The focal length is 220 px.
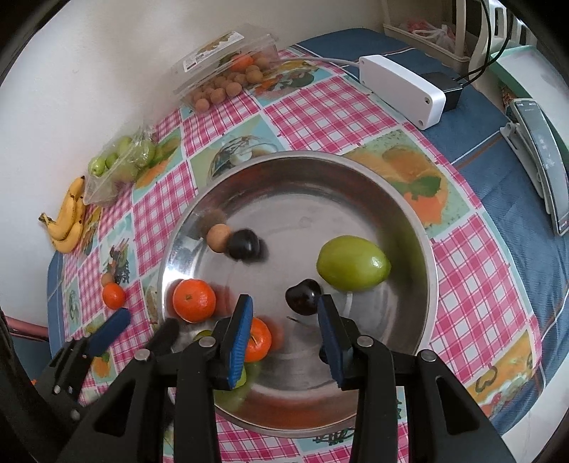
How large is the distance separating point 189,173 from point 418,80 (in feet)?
0.98

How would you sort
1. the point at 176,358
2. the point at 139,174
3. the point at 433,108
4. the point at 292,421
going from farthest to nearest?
the point at 139,174, the point at 433,108, the point at 292,421, the point at 176,358

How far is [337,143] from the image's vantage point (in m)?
0.20

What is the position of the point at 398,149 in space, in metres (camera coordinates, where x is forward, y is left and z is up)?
(0.183, -0.116, 0.096)

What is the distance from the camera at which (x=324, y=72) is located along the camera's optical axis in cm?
24.1

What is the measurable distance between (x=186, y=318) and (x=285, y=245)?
11.1cm

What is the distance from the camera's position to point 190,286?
174 millimetres

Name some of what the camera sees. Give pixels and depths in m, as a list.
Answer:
- brown longan (219, 238): 0.191 m
- steel bowl (420, 228): 0.129 m

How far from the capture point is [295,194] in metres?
0.20

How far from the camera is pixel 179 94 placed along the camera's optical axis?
0.762ft

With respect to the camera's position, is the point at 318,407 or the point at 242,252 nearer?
the point at 318,407

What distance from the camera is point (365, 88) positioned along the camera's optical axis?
0.706ft

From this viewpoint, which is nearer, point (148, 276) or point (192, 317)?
point (192, 317)

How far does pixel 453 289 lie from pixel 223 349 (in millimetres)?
172

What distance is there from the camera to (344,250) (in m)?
0.14

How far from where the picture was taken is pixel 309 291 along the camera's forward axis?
0.503 ft

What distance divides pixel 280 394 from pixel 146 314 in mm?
187

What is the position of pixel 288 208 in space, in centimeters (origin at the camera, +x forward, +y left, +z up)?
(19.9, -0.5, 3.3)
